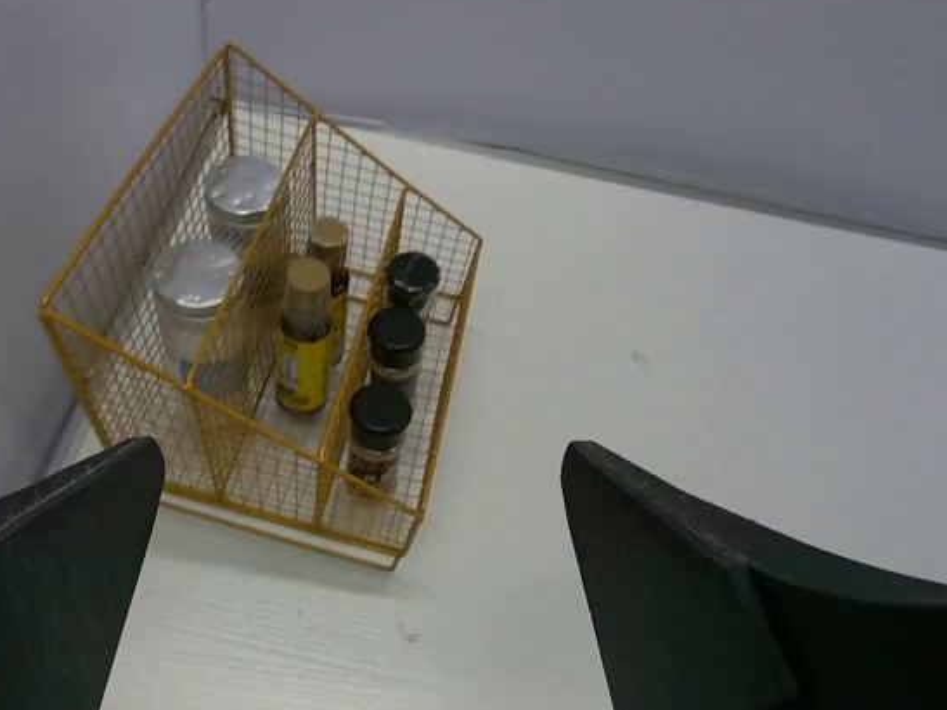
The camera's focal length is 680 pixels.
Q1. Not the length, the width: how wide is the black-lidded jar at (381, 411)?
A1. around 1.3 in

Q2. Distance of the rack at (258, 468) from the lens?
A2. around 21.7 in

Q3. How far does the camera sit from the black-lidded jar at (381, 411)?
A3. around 17.0 in

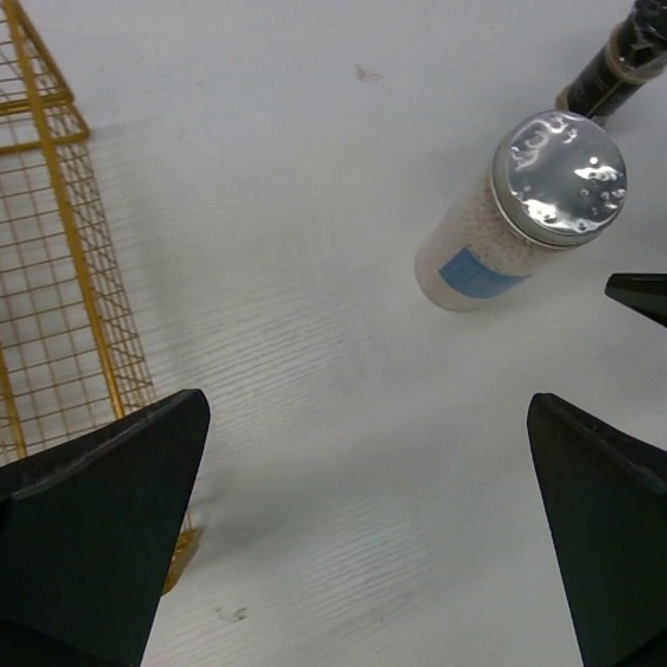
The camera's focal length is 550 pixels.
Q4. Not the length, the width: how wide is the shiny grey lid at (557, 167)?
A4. around 2.1 in

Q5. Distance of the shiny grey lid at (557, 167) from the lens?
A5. around 8.7 in

